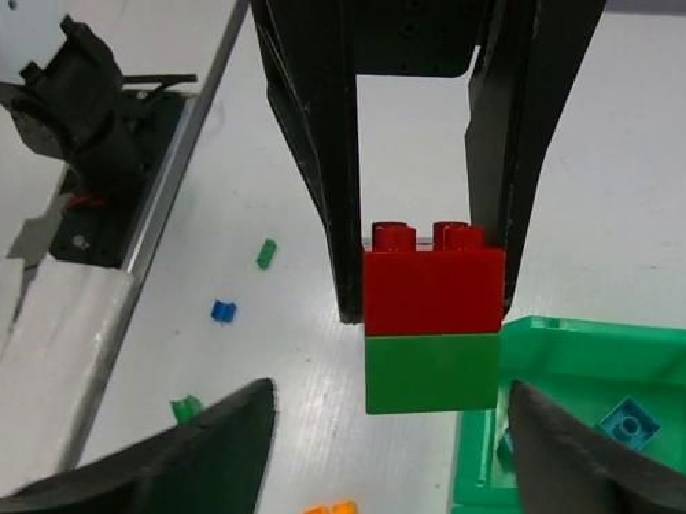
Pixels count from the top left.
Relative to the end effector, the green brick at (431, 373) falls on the right.
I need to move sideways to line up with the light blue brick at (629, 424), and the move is 161 millimeters to the right.
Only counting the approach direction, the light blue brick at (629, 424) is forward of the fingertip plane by 111 millimeters.
